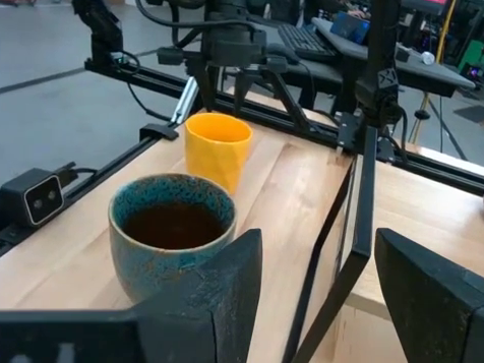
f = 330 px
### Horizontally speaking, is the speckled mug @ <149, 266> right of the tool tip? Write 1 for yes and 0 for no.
0

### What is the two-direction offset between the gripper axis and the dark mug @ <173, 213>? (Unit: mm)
The gripper should go 123 mm left and 81 mm down.

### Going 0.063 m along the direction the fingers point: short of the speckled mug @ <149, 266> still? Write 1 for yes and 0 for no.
1

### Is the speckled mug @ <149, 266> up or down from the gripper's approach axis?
Move the gripper down.

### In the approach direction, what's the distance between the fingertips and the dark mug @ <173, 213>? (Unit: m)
Roughly 0.189 m ahead of the tips.

